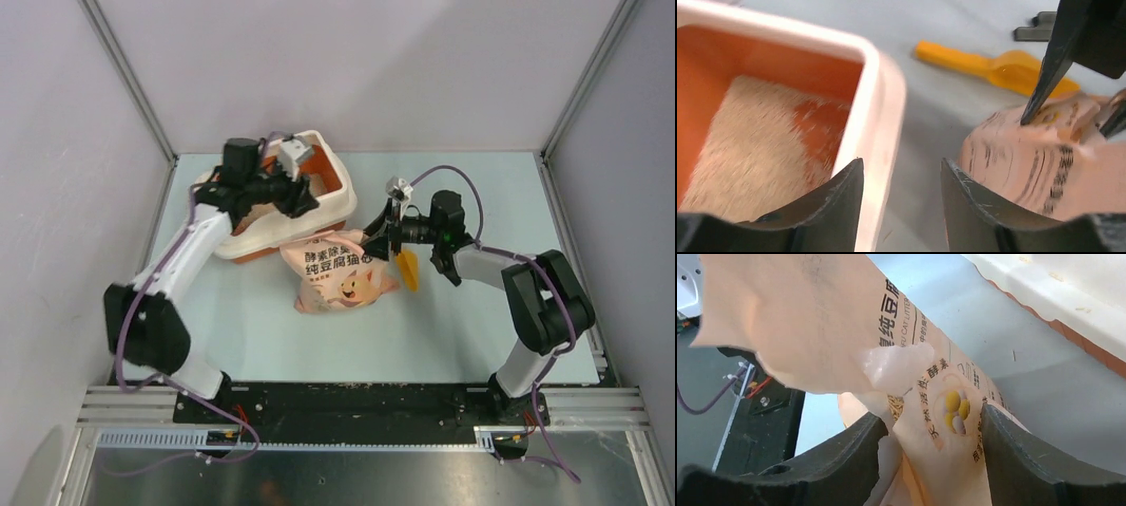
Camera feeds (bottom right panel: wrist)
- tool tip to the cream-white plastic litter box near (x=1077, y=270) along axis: 12.2cm.
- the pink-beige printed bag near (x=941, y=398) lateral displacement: Right 0.3cm.
